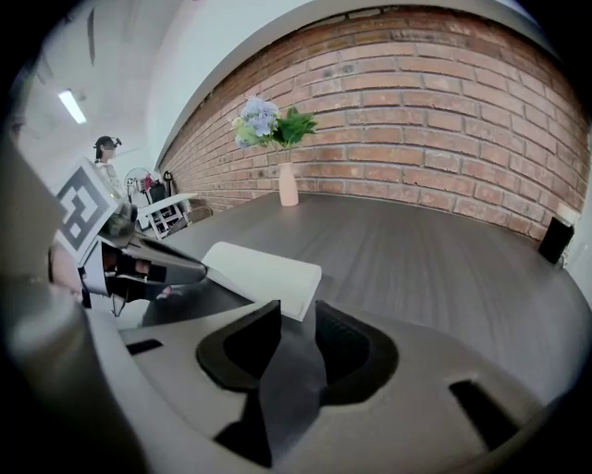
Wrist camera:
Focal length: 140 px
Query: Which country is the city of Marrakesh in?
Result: Morocco
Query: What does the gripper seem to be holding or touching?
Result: It seems to be touching a flat, pale, off-white object with rounded edges.
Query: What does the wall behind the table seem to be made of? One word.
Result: Brick
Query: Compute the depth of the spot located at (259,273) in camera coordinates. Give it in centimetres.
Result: From the viewpoint of this photo, the spot located at (259,273) is 14.9cm away.
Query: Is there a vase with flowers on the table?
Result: Yes, there's a vase with flowers on the table.
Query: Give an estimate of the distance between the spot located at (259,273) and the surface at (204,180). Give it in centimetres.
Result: The 3D distance between the spot located at (259,273) and the surface at (204,180) comes to 131.9cm.
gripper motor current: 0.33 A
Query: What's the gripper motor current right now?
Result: The gripper motor current is 0.33 A.
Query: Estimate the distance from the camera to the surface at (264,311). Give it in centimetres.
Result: The surface at (264,311) appears at a camera distance of 8.4cm.
